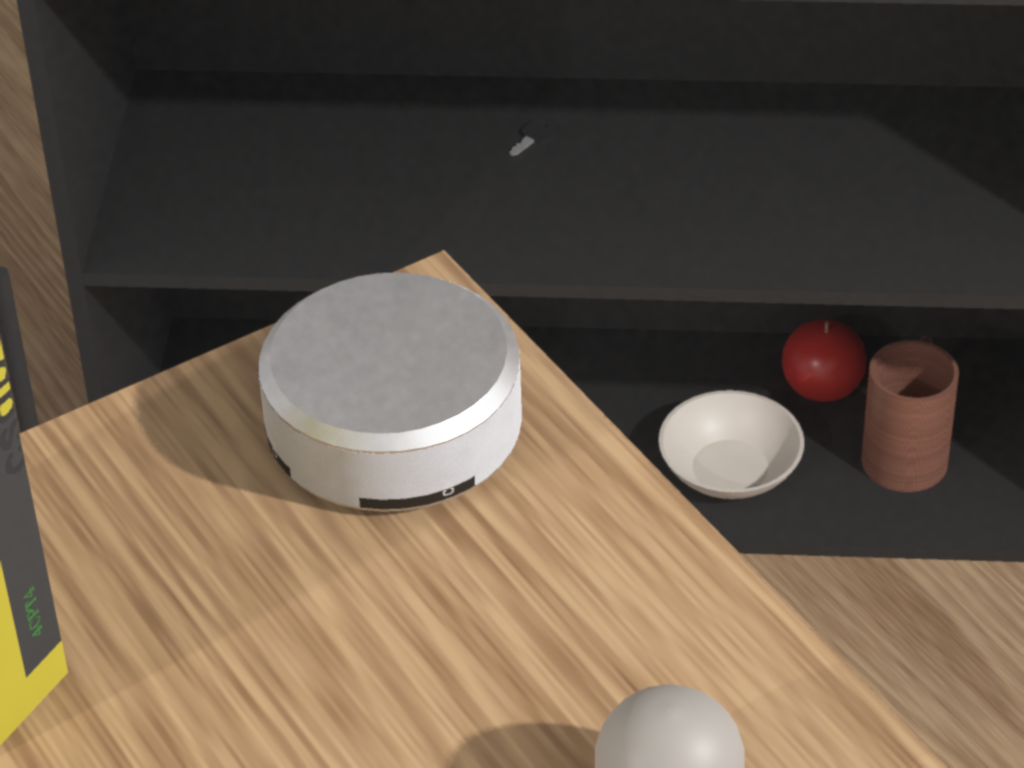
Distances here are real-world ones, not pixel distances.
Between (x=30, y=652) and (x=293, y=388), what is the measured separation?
12.4 centimetres

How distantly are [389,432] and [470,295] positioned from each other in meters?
0.07

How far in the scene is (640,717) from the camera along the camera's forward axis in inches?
30.50

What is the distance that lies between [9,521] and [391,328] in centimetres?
16.7

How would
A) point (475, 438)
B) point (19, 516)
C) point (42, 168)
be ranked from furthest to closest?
point (42, 168) → point (475, 438) → point (19, 516)

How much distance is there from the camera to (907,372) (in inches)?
82.52

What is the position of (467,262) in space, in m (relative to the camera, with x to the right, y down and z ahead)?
(-0.031, -0.084, 1.916)

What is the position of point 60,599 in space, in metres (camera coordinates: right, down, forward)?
(-0.142, 0.068, 0.868)

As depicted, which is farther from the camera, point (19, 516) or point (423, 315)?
point (423, 315)

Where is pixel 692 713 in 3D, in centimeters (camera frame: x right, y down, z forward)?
(5.1, 9.2, 77.4)

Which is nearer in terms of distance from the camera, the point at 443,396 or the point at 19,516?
the point at 19,516

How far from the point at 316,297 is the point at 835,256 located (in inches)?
40.87

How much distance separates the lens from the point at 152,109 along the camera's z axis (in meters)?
2.05

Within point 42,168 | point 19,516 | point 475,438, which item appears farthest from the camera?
point 42,168

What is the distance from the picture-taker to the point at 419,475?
0.88m

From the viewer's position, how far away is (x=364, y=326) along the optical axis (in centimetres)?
90.5

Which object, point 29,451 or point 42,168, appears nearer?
point 29,451

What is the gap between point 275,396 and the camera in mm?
885

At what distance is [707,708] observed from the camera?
77.8cm

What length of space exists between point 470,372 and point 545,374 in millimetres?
55

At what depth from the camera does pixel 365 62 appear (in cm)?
206.9

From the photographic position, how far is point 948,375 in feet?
6.80

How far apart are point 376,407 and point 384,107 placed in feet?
3.90
